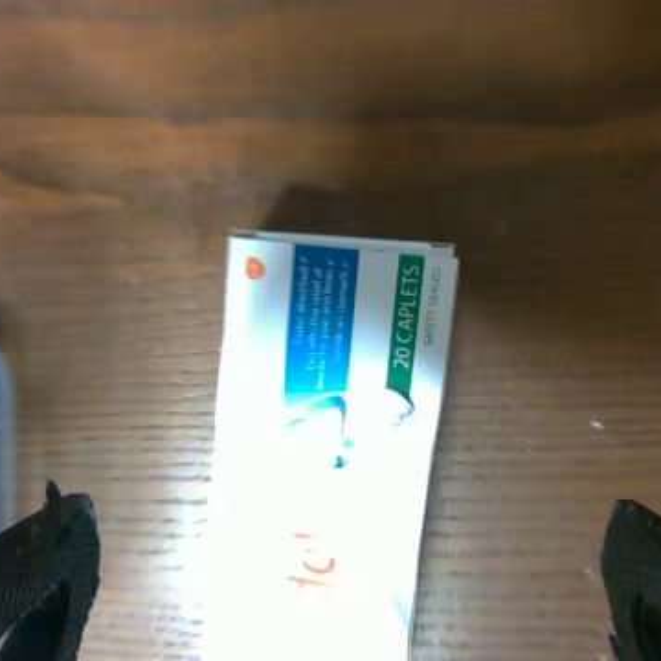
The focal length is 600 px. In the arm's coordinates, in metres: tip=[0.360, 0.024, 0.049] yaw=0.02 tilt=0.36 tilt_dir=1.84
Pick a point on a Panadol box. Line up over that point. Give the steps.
Panadol box: pixel (331, 377)
Going straight down, the gripper lands at: (372, 440)
Offset right in the picture ~ -0.007 m
Offset up in the picture ~ 0.023 m
Picture right, in the arm's axes = (cos(yaw), sin(yaw)) = (cos(0.02), sin(0.02)) = (1.000, 0.020)
Picture up, in the arm's axes = (-sin(yaw), cos(yaw)) = (-0.020, 1.000)
Move = offset right * picture right + offset up * picture up = -0.007 * (1.000, 0.020) + 0.023 * (-0.020, 1.000) = (-0.007, 0.023) m
Goal = tip + move = (0.360, 0.024) + (-0.007, 0.023) = (0.353, 0.047) m
Distance to move = sqrt((-0.007)**2 + 0.023**2) = 0.024 m
Lined up to begin with (within 0.02 m)? 0.024 >= 0.02, so no
